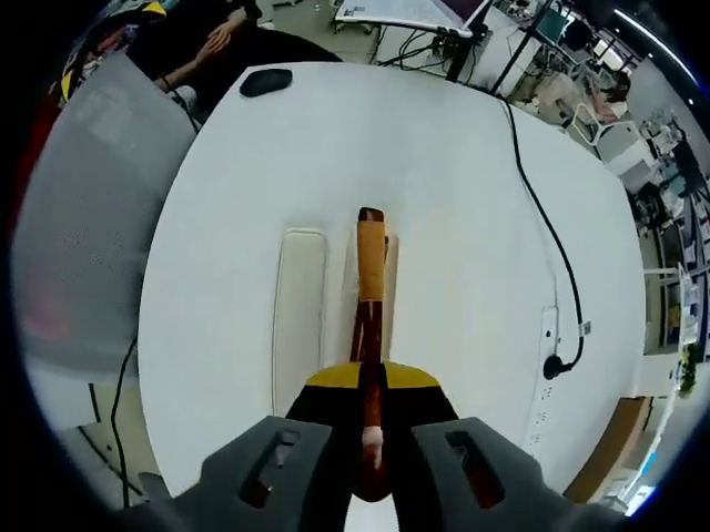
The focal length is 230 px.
> Using depth, how far is the spot at (215,349) from the spot at (388,141)? In meters, please. Tell me briefly.
Estimated: 0.350m.
> Using depth, how far is the spot at (540,208) from the spot at (399,105)? In meters, please. Tell me briefly.
Estimated: 0.281m.
> Using depth, how far is the spot at (285,101) from the spot at (465,426)? In meters, please. Tell me briefly.
Estimated: 0.441m.
